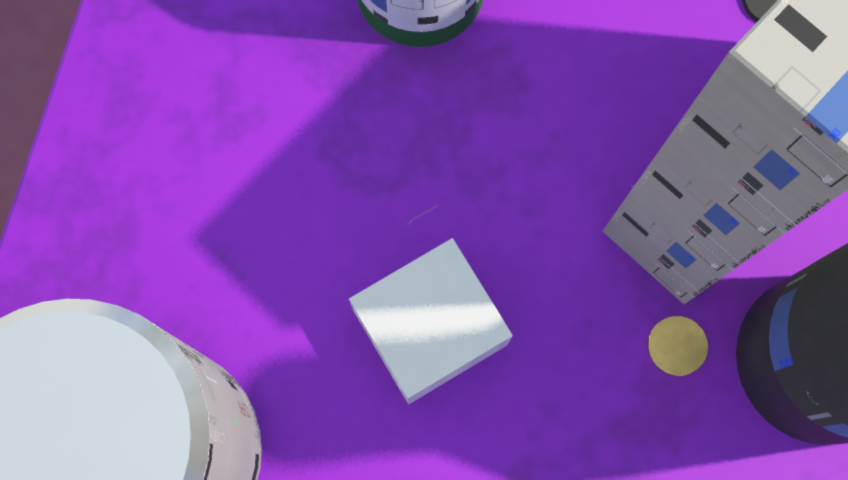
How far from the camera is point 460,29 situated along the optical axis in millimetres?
431

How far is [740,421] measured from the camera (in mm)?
405

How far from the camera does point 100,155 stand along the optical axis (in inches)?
16.72

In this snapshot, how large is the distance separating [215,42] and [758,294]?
218mm

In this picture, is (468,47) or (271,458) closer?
(271,458)

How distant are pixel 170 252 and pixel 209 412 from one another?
12.6 centimetres

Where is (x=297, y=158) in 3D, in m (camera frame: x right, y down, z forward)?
(-0.046, -0.030, 0.425)

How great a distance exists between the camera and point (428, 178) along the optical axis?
42.3 centimetres

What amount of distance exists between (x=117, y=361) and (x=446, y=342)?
12.1 centimetres

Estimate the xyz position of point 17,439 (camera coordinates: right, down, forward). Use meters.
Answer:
(-0.103, 0.050, 0.295)

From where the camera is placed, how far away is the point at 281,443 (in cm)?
40.3

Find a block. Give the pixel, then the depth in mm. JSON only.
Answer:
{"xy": [430, 320], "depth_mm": 386}

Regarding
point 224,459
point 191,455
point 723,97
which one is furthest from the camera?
point 224,459

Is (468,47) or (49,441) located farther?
(468,47)

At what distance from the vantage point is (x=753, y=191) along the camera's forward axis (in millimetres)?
294

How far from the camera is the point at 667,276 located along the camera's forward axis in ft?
1.320

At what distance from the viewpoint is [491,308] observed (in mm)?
387

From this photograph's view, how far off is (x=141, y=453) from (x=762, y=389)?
0.206 m
